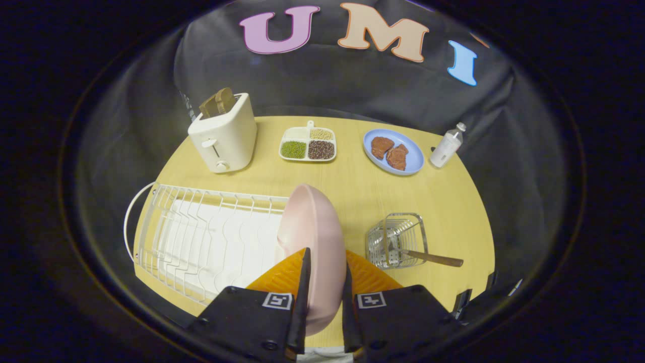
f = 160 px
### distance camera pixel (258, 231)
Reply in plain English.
Pixel (258, 231) has a depth from the camera of 29.3 centimetres.

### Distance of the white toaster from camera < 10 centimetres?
No

